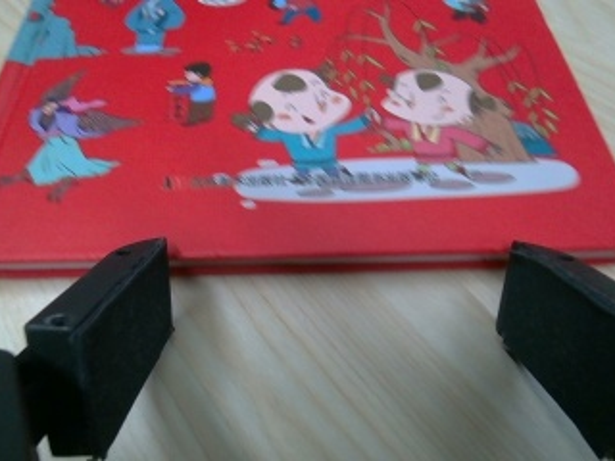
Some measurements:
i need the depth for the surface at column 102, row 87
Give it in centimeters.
11 centimeters
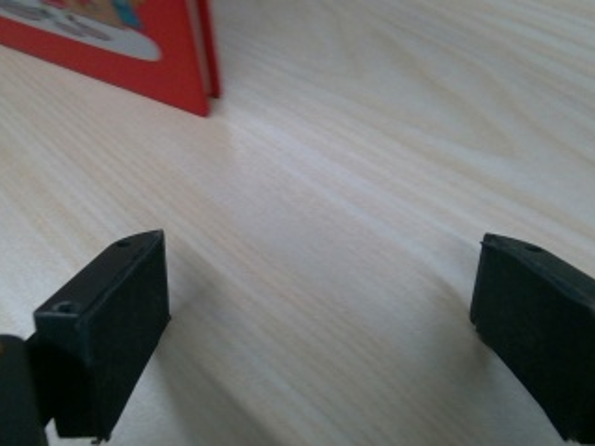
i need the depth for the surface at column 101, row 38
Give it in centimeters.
12 centimeters
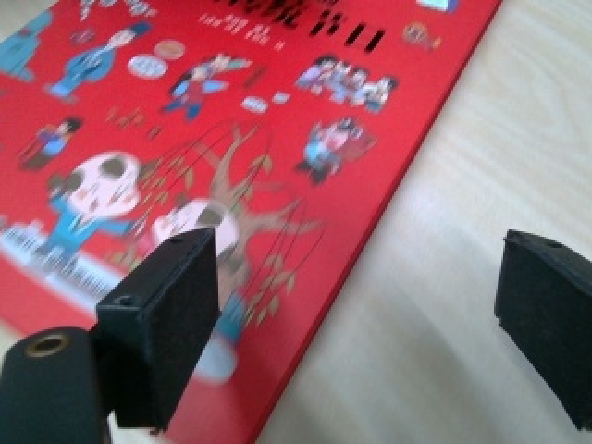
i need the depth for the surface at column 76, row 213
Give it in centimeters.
12 centimeters
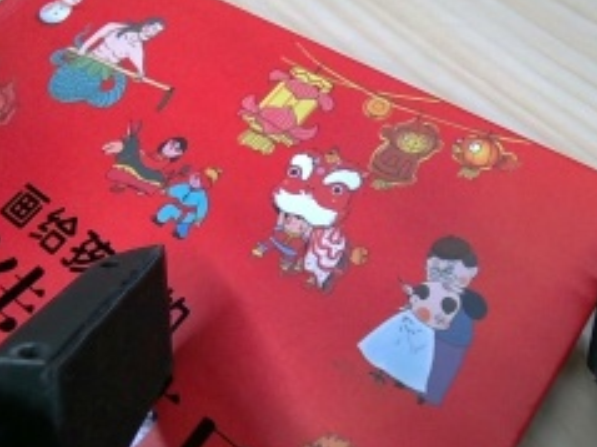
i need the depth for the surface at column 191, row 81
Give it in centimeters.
13 centimeters
